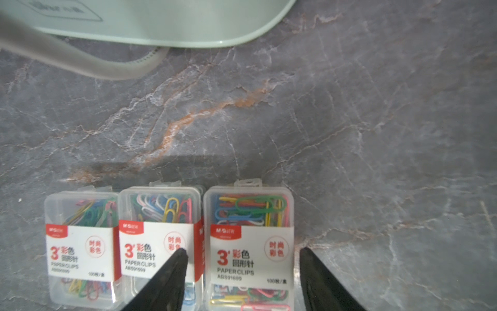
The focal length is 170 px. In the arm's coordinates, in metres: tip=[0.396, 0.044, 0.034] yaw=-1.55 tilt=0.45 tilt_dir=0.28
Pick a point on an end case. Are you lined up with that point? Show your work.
End case: at (249, 215)
Where the gripper would land: (244, 254)
Offset right in the picture ≈ 0.002 m
Offset up in the picture ≈ 0.020 m
Picture right, in the arm's axes = (cos(yaw), sin(yaw)) = (cos(-1.55), sin(-1.55)) = (0.021, -1.000)
Picture up, in the arm's axes = (-sin(yaw), cos(yaw)) = (1.000, 0.021)
Move = offset right · picture right + offset up · picture up = 0.002 · (0.021, -1.000) + 0.020 · (1.000, 0.021) = (0.020, -0.002) m
Target = tip + move = (0.396, 0.044) + (0.020, -0.002) = (0.416, 0.042) m
Distance to move = √(0.020² + (-0.002)²) = 0.02010 m
Lined up (within 0.02 m)? 0.02010 ≥ 0.02, so no
